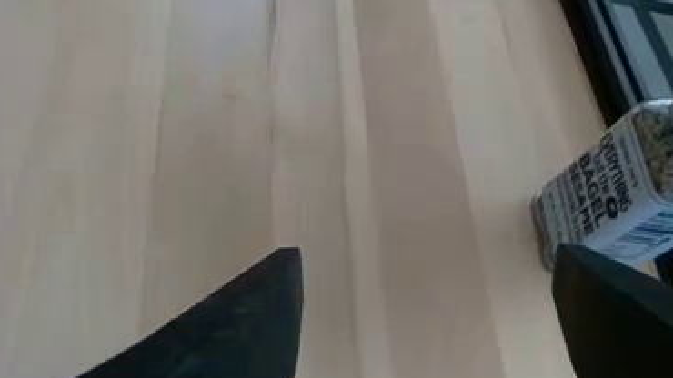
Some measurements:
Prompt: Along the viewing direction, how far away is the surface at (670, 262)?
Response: Looks like 285 mm.

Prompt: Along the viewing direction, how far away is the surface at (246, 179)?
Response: Looks like 254 mm.

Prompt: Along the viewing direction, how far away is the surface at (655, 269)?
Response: Looks like 289 mm.

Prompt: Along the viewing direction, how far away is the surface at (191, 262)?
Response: Looks like 230 mm.

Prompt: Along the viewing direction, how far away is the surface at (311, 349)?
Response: Looks like 225 mm.

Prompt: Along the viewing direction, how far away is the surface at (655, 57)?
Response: Looks like 1813 mm.

